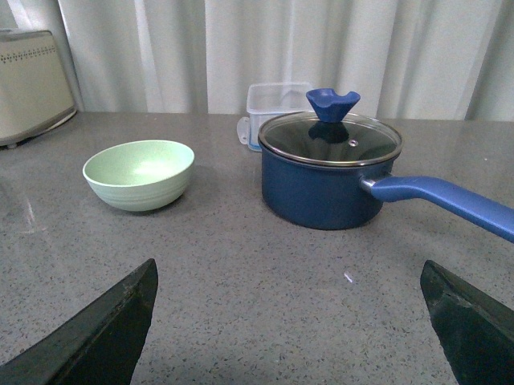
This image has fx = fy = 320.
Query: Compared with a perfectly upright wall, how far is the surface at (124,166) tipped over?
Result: 25 degrees
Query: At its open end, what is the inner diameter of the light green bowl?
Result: 12 centimetres
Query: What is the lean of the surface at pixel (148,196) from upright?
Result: 16 degrees
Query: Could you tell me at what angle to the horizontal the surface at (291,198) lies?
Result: 86 degrees
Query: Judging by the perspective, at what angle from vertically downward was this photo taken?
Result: 60 degrees
